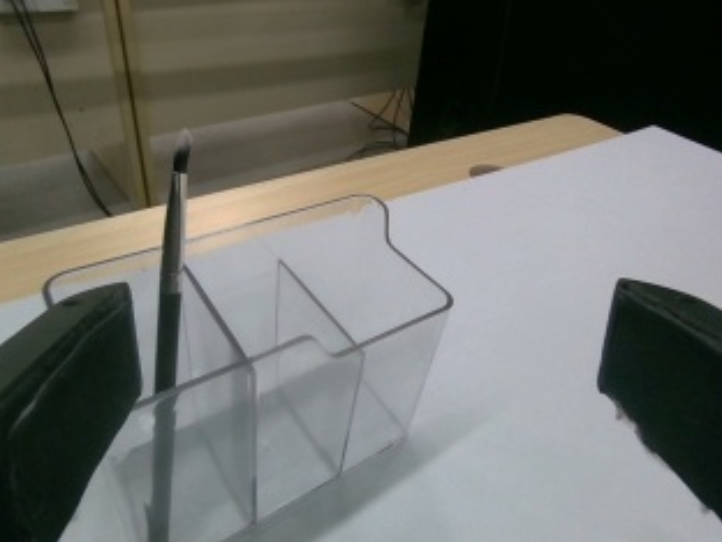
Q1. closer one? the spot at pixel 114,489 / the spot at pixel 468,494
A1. the spot at pixel 114,489

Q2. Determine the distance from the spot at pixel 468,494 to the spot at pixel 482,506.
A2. approx. 0.7 cm

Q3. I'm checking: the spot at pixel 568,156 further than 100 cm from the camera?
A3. no

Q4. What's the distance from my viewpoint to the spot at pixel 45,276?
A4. approx. 32.3 cm

